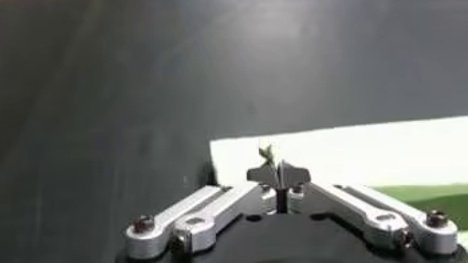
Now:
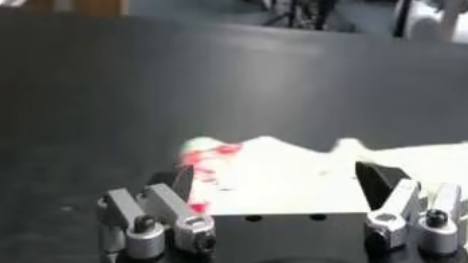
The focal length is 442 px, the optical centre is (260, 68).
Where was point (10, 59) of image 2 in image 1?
[70, 44]
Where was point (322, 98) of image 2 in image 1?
[379, 34]
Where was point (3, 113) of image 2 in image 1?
[87, 96]
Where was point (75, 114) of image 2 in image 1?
[154, 87]
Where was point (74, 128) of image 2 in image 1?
[158, 100]
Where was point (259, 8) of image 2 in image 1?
out of view
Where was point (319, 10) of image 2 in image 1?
out of view
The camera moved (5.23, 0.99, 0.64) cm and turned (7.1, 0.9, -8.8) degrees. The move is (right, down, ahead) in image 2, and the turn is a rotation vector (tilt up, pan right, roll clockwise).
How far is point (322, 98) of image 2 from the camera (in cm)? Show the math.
In image 1: (379, 34)
Lens distortion: small
Without the rotation = (379, 34) rotated by (-7.1, -0.9, 8.8) degrees = (371, 107)
Disparity in x = 371 − 322 = 49 px
Pixels from centre = 371 − 260 = 111 px
Depth = (focal length × move right − pixels from centre × move ahead) / disparity = (442 × 5.23 − 111 × 0.64) / 49 = (2311.66 − 71.04) / 49 = 2240.62 / 49 = 45.7 cm
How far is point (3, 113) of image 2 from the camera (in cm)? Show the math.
In image 1: (87, 96)
Lens distortion: small
Without the rotation = (87, 96) rotated by (-7.1, -0.9, 8.8) degrees = (70, 124)
Disparity in x = 70 − 3 = 67 px
Pixels from centre = 70 − 260 = -190 px
Depth = (focal length × move right − pixels from centre × move ahead) / disparity = (442 × 5.23 − (-190) × 0.64) / 67 = (2311.66 − (-121.6)) / 67 = 2433.26 / 67 = 36.3 cm
